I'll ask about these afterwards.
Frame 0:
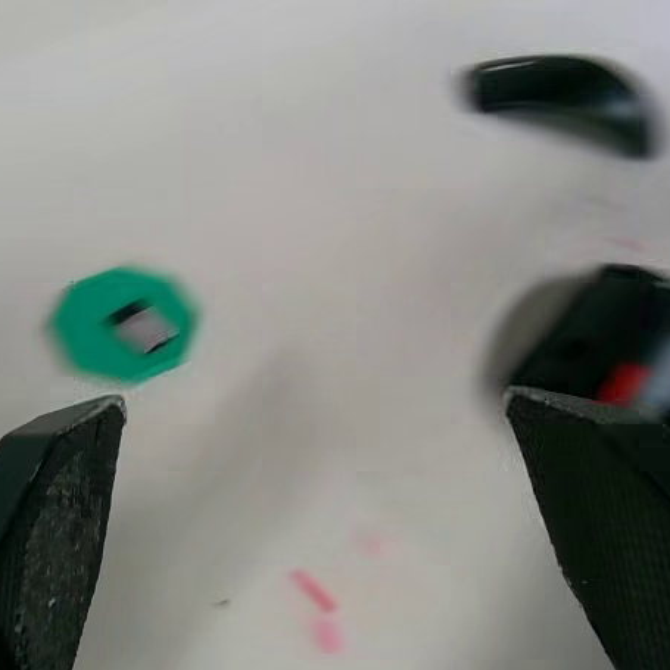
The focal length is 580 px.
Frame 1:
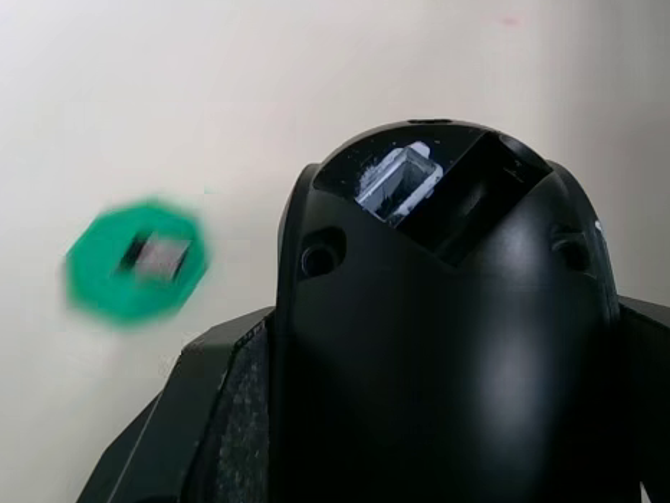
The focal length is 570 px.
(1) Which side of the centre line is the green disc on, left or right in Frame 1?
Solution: Left
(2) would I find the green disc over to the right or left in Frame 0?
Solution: Left
